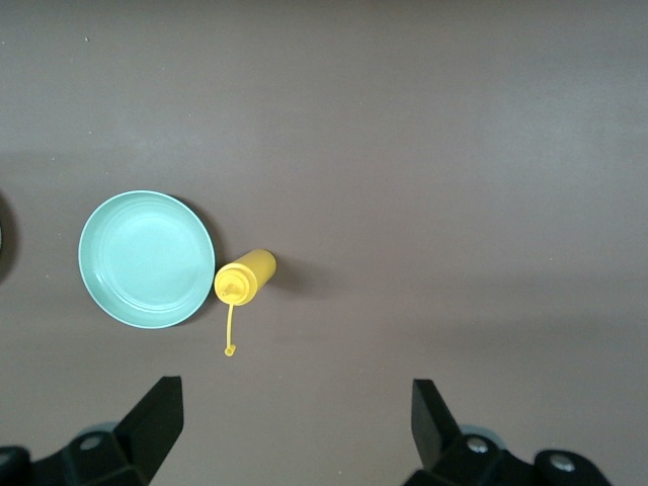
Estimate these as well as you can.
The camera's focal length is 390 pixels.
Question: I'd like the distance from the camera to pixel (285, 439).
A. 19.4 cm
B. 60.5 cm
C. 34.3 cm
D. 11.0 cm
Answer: B.

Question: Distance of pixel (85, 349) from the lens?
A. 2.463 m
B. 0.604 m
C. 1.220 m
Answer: B.

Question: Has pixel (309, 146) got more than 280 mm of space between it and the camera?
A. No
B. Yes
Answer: B.

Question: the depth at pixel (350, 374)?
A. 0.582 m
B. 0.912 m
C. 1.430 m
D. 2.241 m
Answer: A.

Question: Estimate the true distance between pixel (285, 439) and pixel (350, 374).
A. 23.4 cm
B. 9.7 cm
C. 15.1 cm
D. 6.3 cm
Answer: C.

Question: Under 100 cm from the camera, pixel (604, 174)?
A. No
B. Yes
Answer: B.

